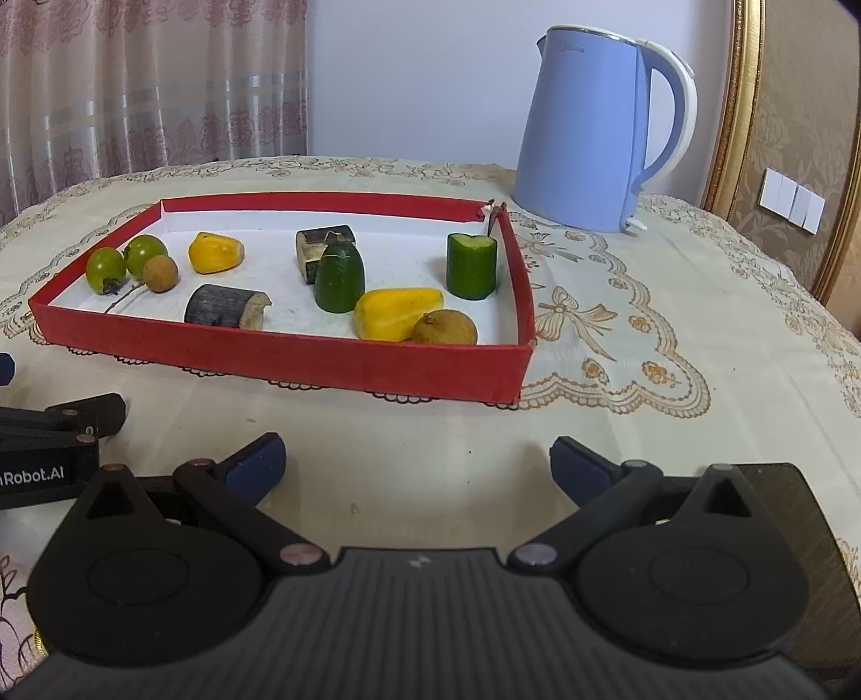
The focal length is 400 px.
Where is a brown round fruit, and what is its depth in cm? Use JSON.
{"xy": [446, 327], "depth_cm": 18.9}
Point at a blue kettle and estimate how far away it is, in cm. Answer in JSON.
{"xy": [581, 166], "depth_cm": 37.6}
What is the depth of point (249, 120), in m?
1.069
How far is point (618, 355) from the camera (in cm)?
22.5
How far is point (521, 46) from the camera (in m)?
0.874
